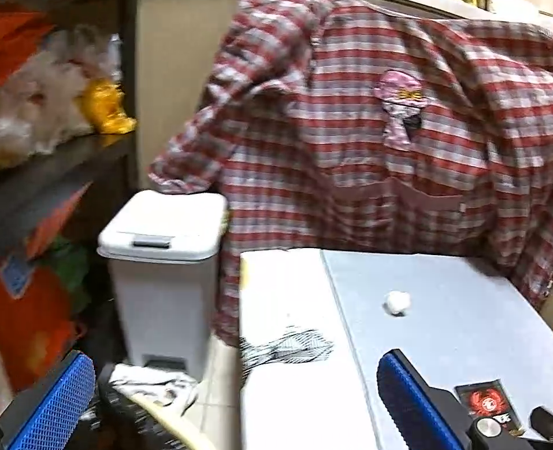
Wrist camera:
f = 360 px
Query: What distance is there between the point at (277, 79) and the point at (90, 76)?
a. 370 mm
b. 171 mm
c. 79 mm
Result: a
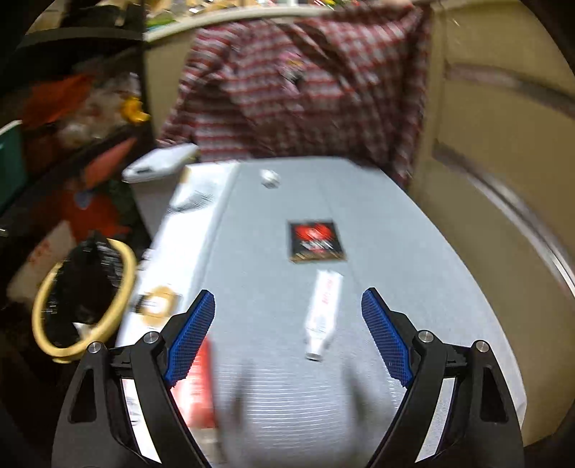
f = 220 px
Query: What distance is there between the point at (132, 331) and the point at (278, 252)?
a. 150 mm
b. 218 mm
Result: b
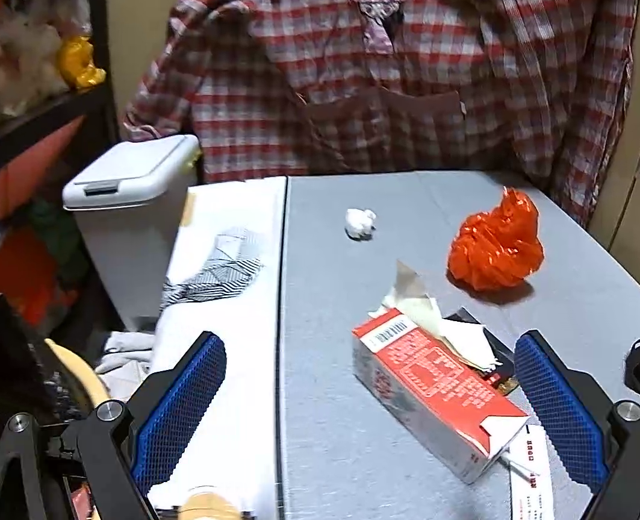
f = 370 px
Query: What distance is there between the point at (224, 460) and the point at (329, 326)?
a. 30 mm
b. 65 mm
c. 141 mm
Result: c
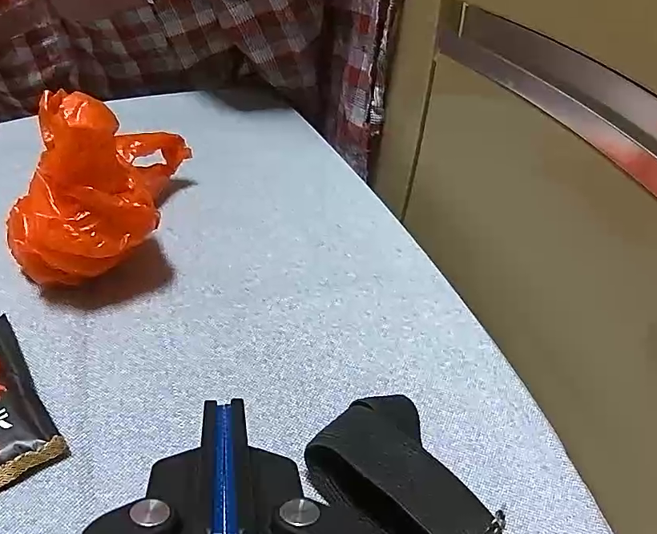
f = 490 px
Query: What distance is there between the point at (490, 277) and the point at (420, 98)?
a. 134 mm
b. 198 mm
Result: a
